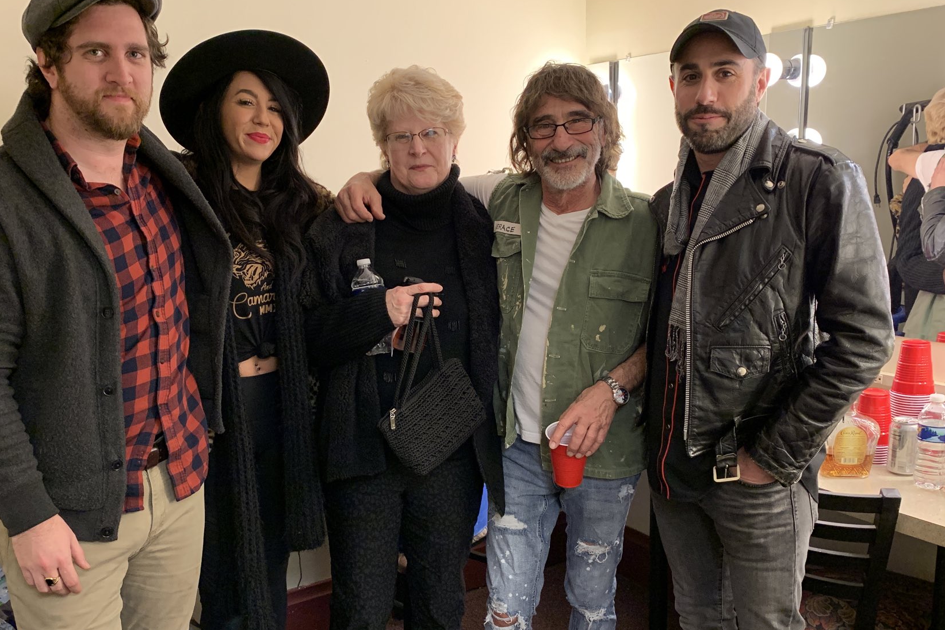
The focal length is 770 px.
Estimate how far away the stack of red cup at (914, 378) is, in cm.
190.9
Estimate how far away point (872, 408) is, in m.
1.874
